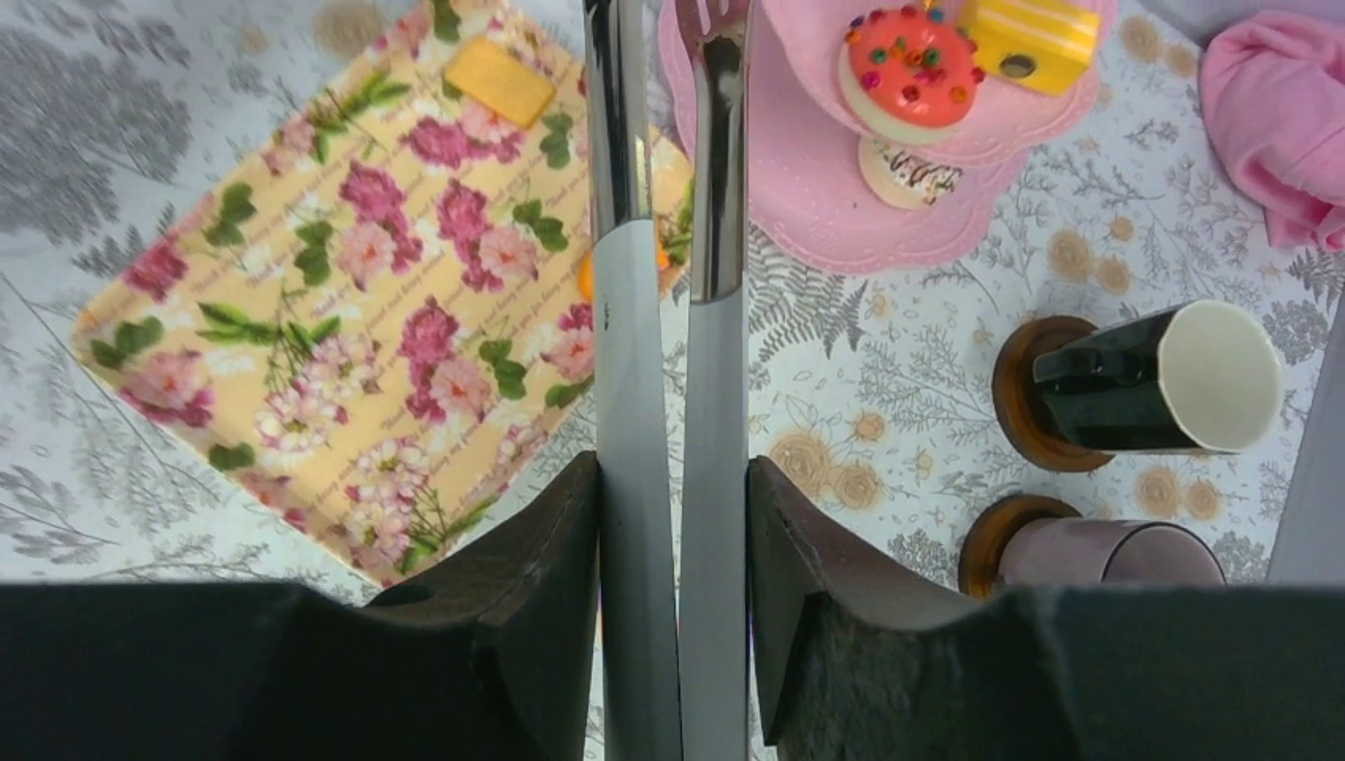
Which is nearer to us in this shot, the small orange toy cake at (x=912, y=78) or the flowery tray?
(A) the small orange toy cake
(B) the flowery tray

A

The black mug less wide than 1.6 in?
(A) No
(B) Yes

A

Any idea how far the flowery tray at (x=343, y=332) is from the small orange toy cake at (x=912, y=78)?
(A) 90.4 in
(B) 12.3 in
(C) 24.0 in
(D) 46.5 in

B

